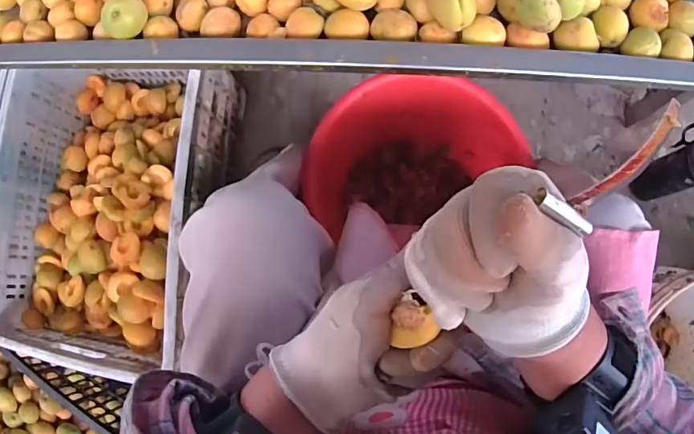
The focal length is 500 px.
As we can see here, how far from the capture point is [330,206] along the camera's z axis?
2.198 ft

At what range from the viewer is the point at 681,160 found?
0.656 metres

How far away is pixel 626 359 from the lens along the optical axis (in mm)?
259

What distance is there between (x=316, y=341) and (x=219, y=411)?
0.084m

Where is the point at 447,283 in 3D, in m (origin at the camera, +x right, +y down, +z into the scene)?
(0.050, 0.035, 0.247)

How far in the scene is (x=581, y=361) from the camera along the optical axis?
256 millimetres

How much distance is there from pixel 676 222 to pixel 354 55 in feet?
2.545

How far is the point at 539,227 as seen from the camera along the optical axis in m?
0.190

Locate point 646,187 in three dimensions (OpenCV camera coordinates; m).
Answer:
(0.550, -0.028, 0.791)

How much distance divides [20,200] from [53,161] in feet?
0.373

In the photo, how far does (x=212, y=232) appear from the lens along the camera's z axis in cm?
40.4

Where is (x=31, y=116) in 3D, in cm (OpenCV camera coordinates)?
(-53.7, -14.7, 70.6)

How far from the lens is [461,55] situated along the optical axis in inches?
16.96

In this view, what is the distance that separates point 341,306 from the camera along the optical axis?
0.294 meters

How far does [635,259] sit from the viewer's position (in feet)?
1.239
